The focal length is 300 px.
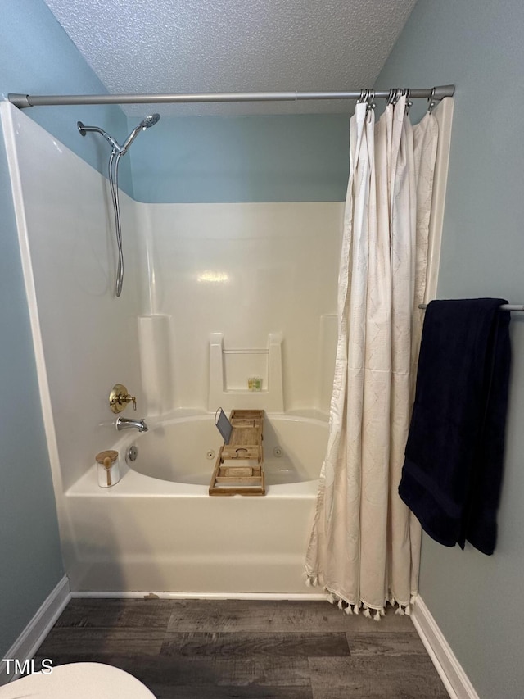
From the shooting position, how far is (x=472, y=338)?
30.5 inches

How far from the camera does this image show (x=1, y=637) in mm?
938

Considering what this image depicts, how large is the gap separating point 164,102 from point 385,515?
1656 mm

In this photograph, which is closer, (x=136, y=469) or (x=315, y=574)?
(x=315, y=574)

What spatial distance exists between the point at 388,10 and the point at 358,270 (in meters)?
1.10

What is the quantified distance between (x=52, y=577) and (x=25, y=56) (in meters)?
1.96

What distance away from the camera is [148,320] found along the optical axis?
195cm

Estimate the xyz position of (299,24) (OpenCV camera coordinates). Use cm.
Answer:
(16, -136, 124)

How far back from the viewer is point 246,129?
6.20ft

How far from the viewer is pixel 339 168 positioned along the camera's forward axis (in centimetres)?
194

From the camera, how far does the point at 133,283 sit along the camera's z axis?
1.88 metres

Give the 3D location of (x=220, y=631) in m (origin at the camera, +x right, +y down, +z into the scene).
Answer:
(-0.16, 1.07, 1.12)

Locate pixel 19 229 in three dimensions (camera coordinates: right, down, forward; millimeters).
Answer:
(-839, -416, 1026)

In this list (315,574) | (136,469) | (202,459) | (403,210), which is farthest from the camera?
(202,459)

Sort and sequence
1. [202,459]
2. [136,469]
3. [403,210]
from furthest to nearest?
[202,459], [136,469], [403,210]

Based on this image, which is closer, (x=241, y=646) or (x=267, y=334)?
(x=241, y=646)

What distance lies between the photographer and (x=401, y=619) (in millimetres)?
1165

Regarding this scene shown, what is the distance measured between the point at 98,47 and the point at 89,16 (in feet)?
0.53

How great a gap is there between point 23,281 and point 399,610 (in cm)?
188

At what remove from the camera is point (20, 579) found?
3.36 feet

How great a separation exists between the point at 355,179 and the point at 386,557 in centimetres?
139

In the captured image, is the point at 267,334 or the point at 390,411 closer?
the point at 390,411

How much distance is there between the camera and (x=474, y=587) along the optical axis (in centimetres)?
87
